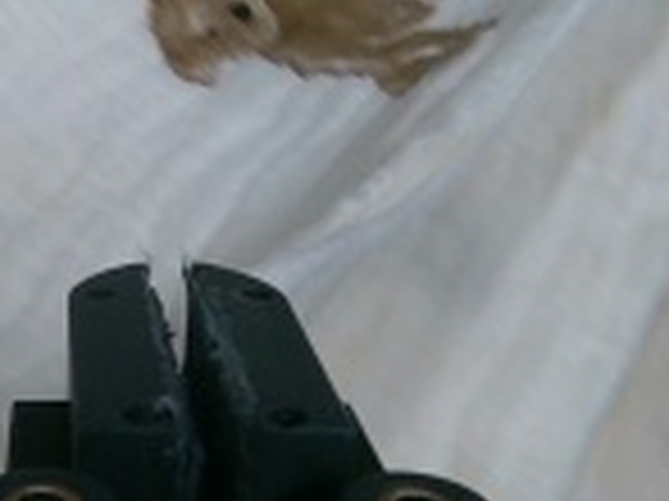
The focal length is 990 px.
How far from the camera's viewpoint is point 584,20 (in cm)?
26.7

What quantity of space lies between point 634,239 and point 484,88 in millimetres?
46

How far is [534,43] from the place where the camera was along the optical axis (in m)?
0.246

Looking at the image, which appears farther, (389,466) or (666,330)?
(666,330)

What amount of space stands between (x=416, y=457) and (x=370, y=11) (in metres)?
0.106

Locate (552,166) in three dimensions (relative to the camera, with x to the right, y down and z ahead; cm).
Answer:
(4.6, -1.8, 23.9)

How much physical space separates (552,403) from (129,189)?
9.1cm

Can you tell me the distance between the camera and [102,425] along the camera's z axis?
0.253ft

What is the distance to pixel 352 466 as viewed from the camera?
8.0 cm

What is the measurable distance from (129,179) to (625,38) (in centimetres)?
14.2

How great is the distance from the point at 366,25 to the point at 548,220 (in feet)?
0.193

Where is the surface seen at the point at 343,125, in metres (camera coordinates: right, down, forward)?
(0.001, -0.026, 0.215)

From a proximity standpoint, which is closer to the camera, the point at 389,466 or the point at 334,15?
the point at 389,466

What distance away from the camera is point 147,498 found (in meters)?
0.077

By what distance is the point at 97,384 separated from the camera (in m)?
0.083

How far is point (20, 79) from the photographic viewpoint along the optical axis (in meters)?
0.192

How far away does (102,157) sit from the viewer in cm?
18.9

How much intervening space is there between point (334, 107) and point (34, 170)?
0.067m

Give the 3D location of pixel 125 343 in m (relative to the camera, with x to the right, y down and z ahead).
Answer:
(-0.019, 0.009, 0.090)

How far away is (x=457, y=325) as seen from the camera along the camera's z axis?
0.675 feet
